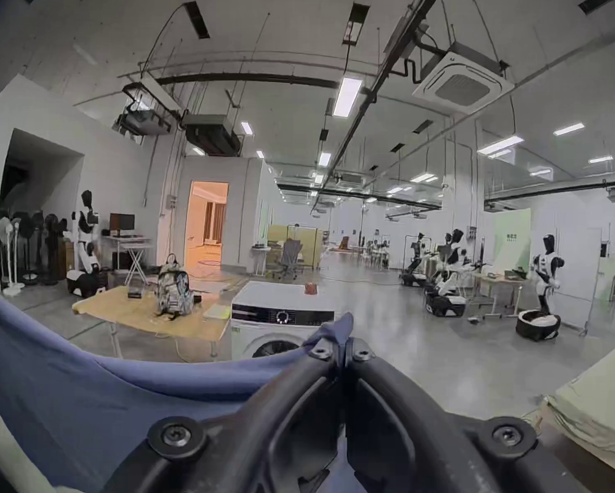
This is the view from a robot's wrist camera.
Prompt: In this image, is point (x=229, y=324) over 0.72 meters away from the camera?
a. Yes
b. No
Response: a

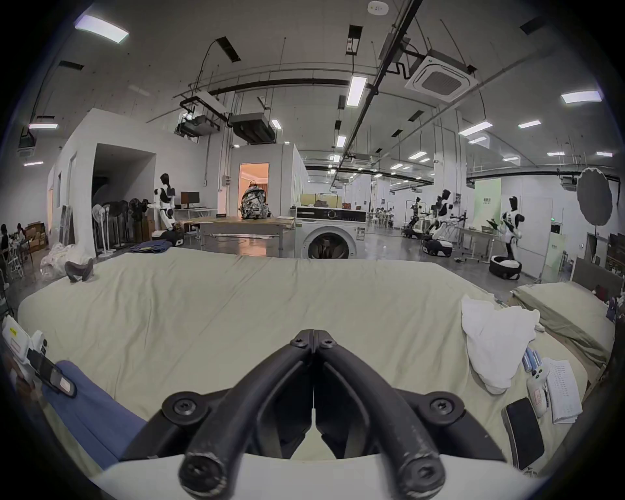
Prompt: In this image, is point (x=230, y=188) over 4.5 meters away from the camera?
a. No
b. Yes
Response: b

